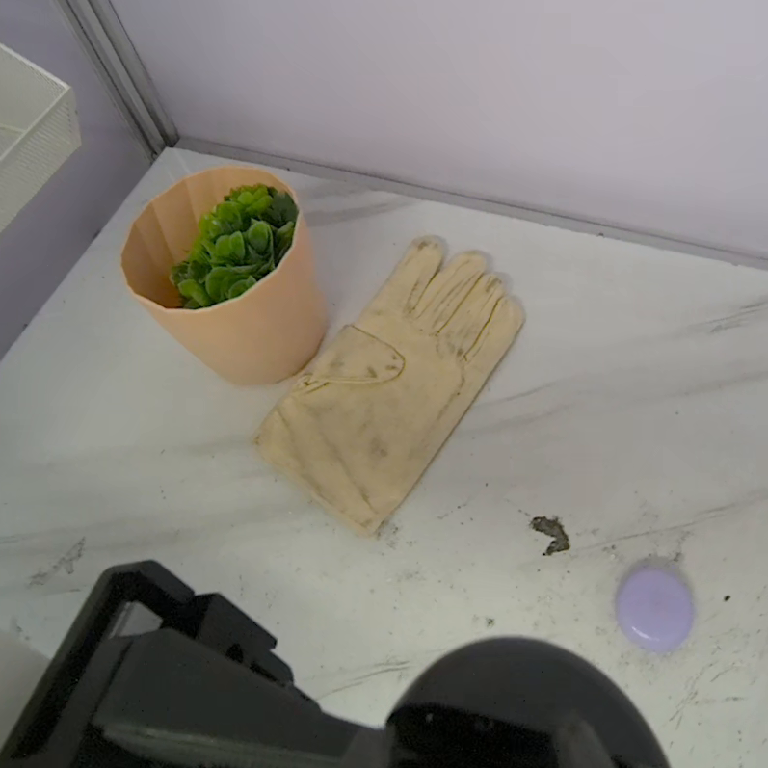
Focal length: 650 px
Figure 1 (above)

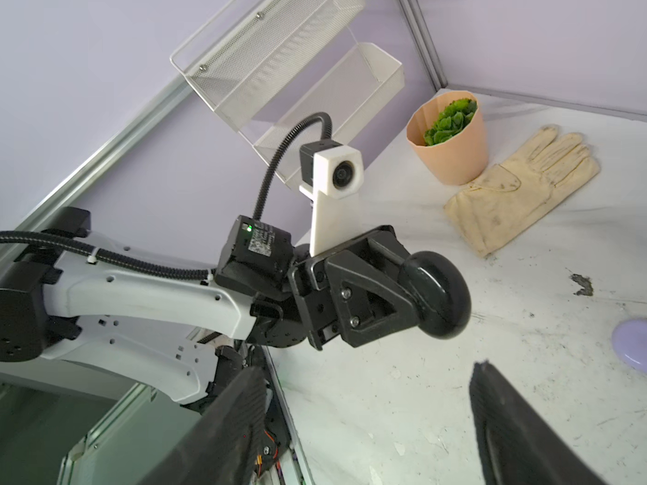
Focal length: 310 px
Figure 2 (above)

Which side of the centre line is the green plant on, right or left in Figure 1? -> Left
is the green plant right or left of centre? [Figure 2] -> Right
